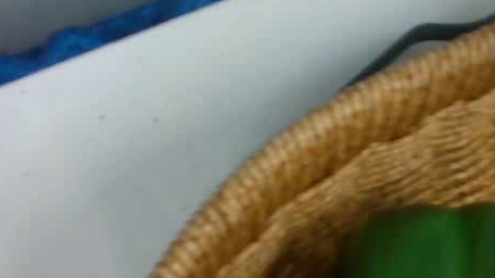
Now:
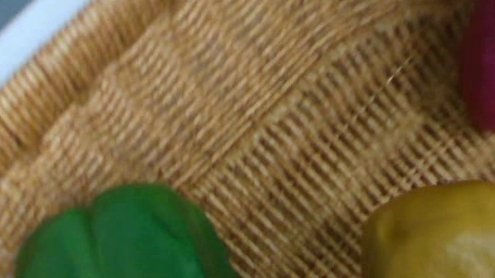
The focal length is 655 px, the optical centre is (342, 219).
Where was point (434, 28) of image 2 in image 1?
out of view
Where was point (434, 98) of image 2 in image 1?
out of view
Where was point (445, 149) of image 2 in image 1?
out of view
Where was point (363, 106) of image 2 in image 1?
out of view
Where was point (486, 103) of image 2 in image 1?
out of view
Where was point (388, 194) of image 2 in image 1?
out of view
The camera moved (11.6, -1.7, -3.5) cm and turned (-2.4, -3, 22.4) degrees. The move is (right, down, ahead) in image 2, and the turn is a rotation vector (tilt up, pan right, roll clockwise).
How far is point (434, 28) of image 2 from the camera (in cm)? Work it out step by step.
Same point in image 1: out of view, so can't triangulate
Depth ≈ 27.0 cm
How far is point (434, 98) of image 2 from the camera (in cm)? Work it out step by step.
Same point in image 1: out of view, so can't triangulate
Depth ≈ 26.7 cm
